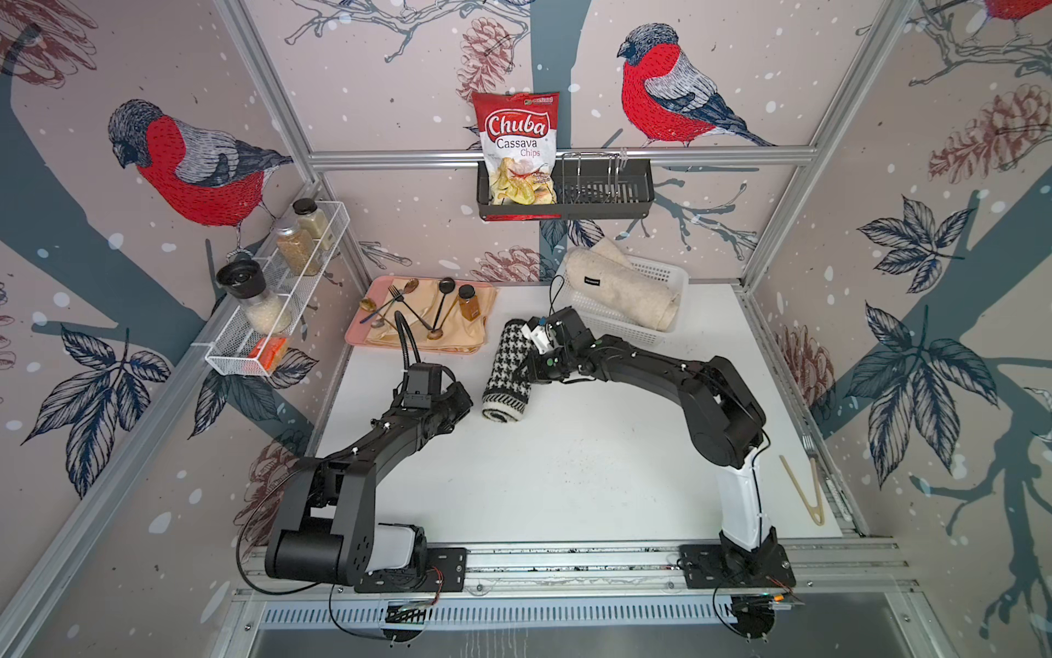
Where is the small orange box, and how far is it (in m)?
(268, 351), 0.669 m
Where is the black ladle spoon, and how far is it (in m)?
(447, 285), 1.216 m
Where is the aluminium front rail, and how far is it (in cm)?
(550, 572), 75.8 cm
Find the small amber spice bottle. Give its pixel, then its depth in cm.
(469, 309), 109.9 cm
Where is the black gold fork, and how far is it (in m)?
(394, 293), 1.202 m
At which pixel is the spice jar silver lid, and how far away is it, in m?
(297, 248), 0.763 m
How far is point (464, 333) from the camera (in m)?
1.097
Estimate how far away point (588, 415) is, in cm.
95.1
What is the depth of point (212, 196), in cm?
70.5
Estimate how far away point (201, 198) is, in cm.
68.3
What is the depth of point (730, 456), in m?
0.530
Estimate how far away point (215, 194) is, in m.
0.711
